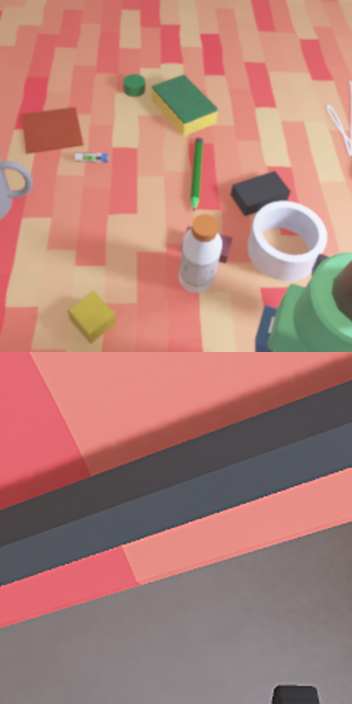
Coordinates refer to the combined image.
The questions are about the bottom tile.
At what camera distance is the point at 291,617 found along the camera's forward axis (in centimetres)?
64.6

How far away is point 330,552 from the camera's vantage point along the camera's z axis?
700 millimetres

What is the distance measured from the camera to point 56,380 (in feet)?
0.294

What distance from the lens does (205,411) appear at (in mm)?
92

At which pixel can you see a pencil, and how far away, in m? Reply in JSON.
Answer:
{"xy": [268, 453], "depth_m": 0.085}

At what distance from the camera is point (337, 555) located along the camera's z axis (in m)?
0.693
